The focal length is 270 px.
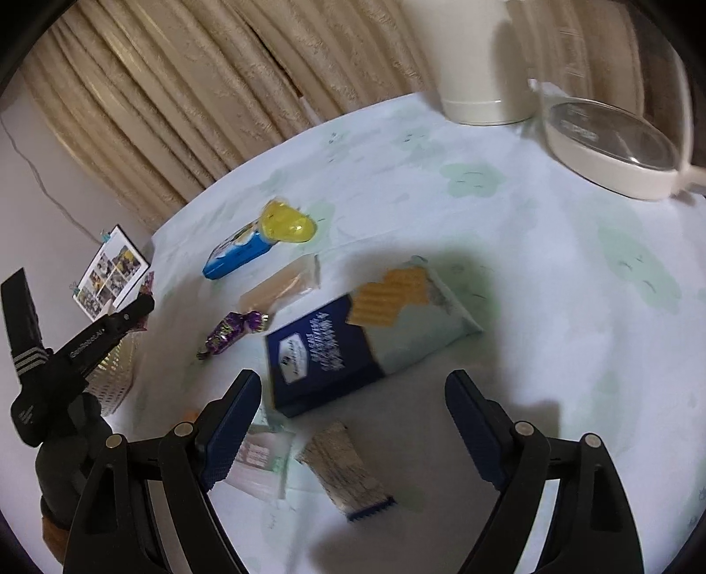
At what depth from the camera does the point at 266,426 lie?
14.4cm

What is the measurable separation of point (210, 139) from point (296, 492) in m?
1.00

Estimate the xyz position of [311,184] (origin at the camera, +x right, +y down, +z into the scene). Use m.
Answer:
(-0.049, -0.141, 0.308)

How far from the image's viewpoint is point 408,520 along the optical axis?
0.283 feet

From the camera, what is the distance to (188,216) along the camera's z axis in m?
0.50

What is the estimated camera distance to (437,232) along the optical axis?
174 mm

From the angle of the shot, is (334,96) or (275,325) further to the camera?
(334,96)

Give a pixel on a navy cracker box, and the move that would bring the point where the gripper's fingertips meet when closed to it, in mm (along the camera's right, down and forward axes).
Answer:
(336, 349), offset (-9, -11, 8)

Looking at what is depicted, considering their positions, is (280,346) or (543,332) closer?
(543,332)

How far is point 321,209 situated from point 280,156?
0.23 metres

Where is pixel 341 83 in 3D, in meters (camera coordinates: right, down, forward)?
(-0.027, -0.598, 0.574)

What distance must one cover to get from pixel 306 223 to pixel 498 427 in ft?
0.71

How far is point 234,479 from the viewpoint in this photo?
13.2 centimetres

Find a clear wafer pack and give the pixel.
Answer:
(283, 287)

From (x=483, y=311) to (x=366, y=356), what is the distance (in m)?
0.07

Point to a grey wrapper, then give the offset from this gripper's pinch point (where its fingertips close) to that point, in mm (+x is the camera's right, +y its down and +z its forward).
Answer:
[344, 473], offset (-4, 39, -28)

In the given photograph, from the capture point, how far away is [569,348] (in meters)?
0.10

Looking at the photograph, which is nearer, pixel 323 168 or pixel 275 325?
pixel 275 325

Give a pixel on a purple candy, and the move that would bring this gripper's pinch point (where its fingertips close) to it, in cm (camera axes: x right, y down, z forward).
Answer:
[230,331], offset (-9.5, -1.1, 6.5)

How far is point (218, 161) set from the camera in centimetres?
80.3

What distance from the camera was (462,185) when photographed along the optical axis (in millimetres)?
191
